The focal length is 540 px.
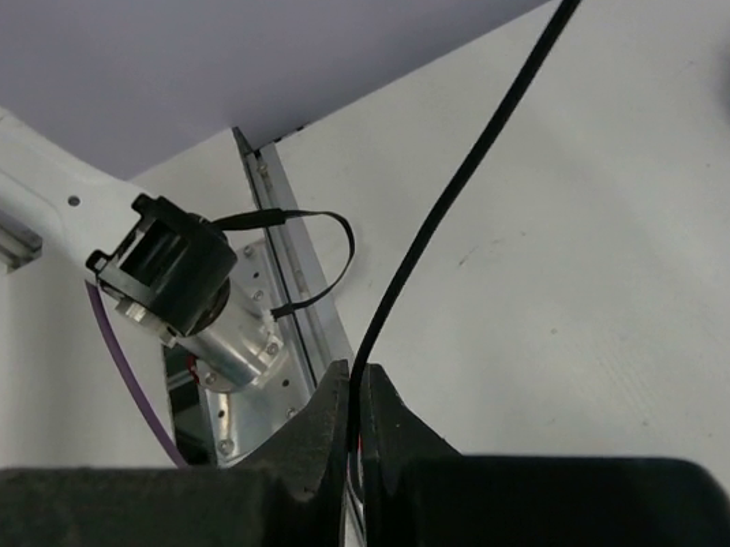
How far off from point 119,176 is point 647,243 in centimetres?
56.7

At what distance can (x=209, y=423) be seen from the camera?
0.439 m

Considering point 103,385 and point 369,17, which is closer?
point 103,385

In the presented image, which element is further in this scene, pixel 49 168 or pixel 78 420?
pixel 78 420

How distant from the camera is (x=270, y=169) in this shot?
59.2 centimetres

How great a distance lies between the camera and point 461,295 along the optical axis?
436mm

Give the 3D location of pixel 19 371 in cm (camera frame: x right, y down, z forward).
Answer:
(-35.5, 10.1, 54.1)

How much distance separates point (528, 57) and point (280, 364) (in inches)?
15.18

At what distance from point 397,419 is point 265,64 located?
571 mm

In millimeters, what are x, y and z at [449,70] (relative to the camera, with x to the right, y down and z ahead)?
(92, -221, 583)

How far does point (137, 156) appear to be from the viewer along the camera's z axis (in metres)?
0.626

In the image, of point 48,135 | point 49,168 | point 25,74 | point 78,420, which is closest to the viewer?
point 49,168

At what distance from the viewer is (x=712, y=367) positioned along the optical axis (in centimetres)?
35.0

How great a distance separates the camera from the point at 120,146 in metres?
0.610

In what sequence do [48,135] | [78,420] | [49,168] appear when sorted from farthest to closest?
[48,135]
[78,420]
[49,168]

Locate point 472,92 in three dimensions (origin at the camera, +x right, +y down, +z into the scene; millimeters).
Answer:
(111, -187, 554)

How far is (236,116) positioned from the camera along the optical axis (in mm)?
627

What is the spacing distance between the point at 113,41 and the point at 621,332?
1.730 ft

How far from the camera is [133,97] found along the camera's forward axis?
0.572 metres

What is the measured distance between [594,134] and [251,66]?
362 mm

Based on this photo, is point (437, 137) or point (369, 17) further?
point (369, 17)

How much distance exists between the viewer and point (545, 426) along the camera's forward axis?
36.4 centimetres

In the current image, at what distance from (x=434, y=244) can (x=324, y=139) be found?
20.0cm
